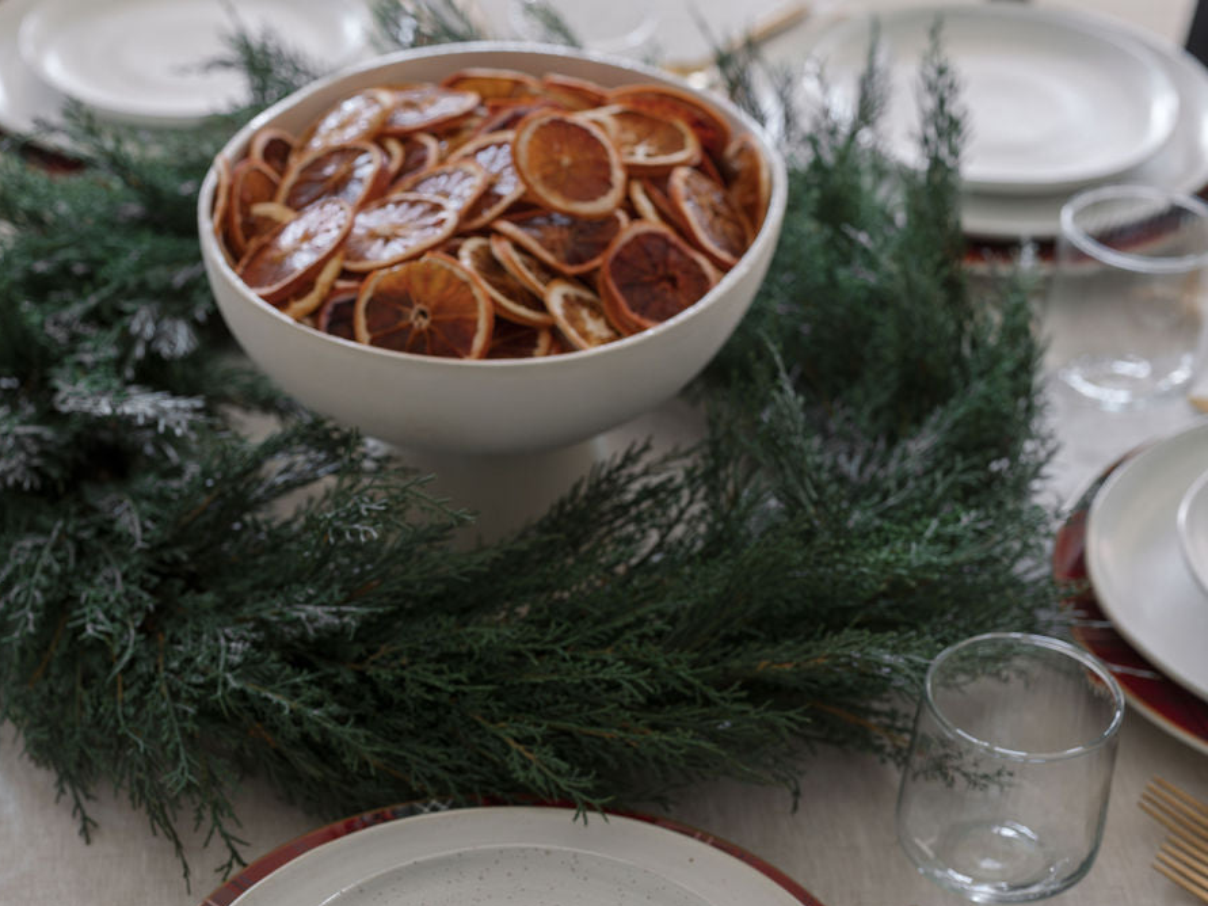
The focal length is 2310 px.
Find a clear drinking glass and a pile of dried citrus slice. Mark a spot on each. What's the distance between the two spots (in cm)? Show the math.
Clear drinking glass: pixel (1012, 765), depth ~ 91.7 cm
Pile of dried citrus slice: pixel (494, 214), depth ~ 104.9 cm
Offset in the image plane ~ 32.2 cm
Depth offset = 104.9 - 91.7 = 13.2 cm
Straight-line distance = sqrt(offset in the image plane**2 + depth offset**2) = sqrt(32.2**2 + 13.2**2) = 34.8 cm
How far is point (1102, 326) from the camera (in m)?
1.28
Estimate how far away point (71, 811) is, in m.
1.00
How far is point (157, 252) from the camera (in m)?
1.22
